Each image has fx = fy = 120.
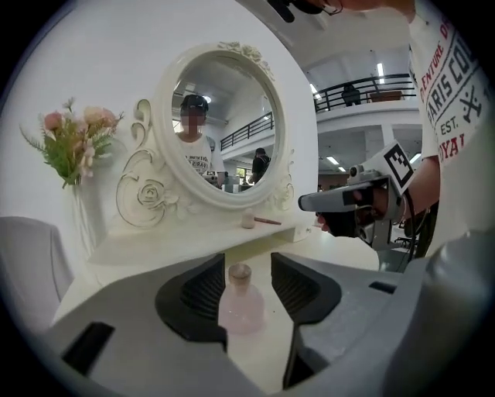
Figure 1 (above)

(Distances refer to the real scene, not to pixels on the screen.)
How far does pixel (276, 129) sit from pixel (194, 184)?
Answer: About 0.47 m
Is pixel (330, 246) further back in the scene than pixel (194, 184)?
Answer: Yes
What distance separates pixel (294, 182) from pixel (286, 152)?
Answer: About 0.17 m
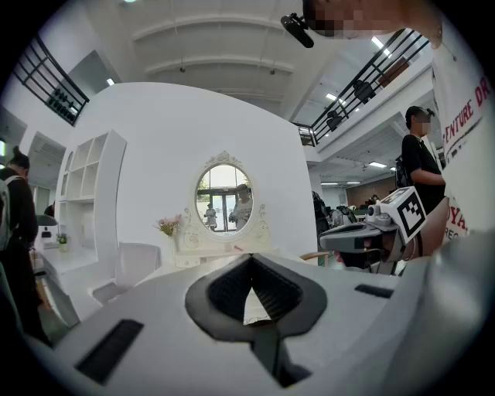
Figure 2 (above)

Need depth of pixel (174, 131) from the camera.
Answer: About 0.93 m
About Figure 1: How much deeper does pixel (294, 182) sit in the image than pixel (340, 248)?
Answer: About 0.23 m
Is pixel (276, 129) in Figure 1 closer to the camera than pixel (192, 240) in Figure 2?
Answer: Yes
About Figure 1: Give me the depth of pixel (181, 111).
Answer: About 0.26 m
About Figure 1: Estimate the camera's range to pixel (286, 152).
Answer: About 0.51 m
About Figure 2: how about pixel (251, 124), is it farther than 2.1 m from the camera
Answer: No
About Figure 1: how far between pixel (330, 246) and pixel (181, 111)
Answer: About 0.69 m
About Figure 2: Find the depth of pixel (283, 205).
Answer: About 0.99 m
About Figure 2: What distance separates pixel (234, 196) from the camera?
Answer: About 0.96 m
